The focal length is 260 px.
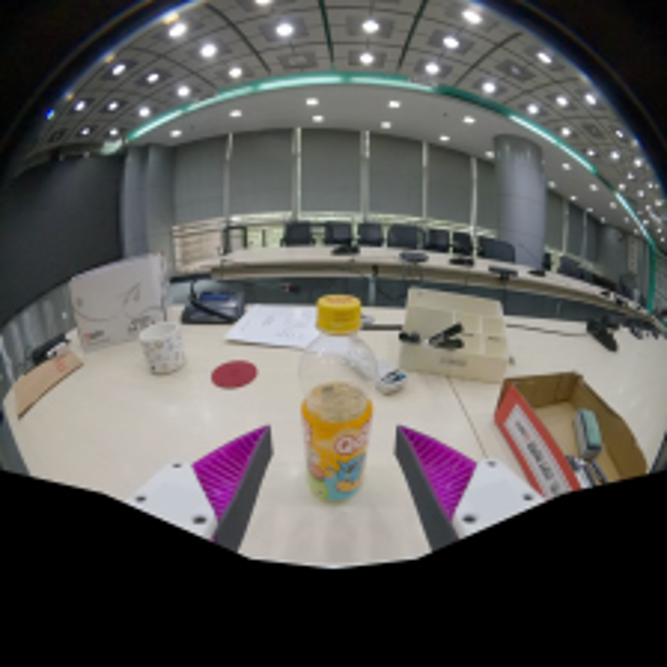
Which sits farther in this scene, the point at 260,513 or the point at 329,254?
the point at 329,254

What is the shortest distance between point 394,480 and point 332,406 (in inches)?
6.33

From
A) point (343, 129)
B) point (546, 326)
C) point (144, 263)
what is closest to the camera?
point (144, 263)

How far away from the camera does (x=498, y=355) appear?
1.418 feet

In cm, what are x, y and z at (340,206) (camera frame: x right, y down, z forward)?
(14.1, -253.4, 482.8)

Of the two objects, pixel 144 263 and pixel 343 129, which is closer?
pixel 144 263

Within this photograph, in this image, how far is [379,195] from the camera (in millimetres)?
4800

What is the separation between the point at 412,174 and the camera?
464.6 cm

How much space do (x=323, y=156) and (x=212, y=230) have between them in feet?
8.775

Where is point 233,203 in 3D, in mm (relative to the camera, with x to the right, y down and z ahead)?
(-1996, -2566, 4464)

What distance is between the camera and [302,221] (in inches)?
180.74

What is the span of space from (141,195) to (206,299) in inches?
181.22

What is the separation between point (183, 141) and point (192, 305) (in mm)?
5376

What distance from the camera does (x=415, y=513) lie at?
21.7 centimetres

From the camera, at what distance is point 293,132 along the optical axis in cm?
399.5

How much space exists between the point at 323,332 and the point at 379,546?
0.215 meters

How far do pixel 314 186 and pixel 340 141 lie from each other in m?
1.160

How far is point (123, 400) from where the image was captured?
354 millimetres

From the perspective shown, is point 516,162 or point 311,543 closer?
point 311,543

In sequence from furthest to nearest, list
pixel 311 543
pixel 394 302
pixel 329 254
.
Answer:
1. pixel 394 302
2. pixel 329 254
3. pixel 311 543

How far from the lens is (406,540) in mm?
187

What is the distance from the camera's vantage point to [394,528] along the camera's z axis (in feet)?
0.664

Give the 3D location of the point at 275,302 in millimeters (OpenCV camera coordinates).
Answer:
(-507, -265, 2215)
